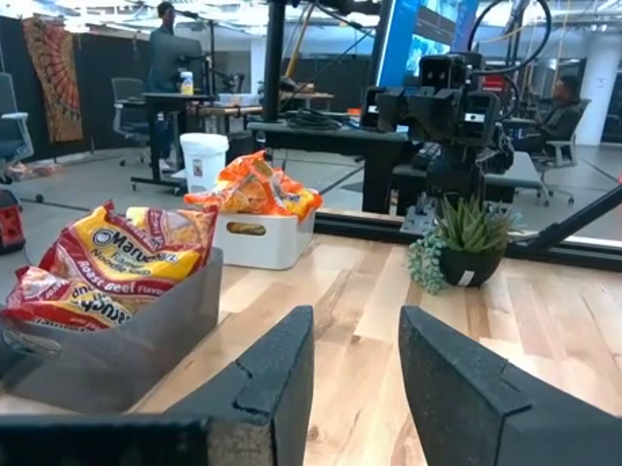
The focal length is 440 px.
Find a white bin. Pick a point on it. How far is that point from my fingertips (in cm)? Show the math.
Where the fingertips would meet: at (358, 324), depth ≈ 11.0 cm
White bin: at (270, 251), depth ≈ 61.8 cm
Ahead = object depth - fingertip depth = 61.8 - 11.0 = 50.8 cm
Right of the fingertips ≈ -7.7 cm
Down from the fingertips ≈ -1.5 cm
Total distance = sqrt(ahead^2 + right^2 + down^2) = sqrt(50.8^2 + (-7.7)^2 + (-1.5)^2) = 51.4 cm
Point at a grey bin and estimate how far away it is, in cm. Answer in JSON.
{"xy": [84, 371], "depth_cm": 31.7}
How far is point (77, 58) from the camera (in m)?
5.086
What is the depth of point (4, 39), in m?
4.462
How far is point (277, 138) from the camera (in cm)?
121.3
